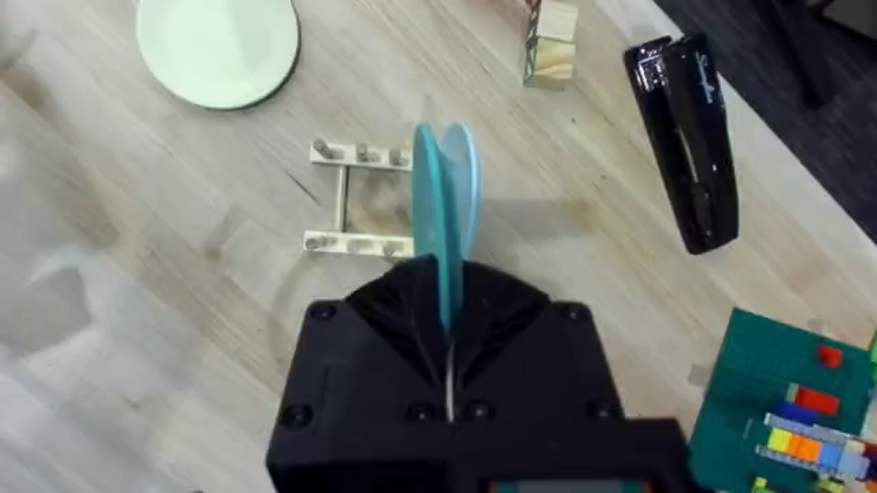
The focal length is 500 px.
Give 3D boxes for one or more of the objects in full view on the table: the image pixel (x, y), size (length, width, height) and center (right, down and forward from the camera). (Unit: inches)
1. black stapler: [676, 85]; [7.0, 1.4, 2.4]; [7.9, -3.2, 15.6] in
2. wooden block: [548, 62]; [1.3, 1.3, 1.2]; [3.3, -5.6, 15.5] in

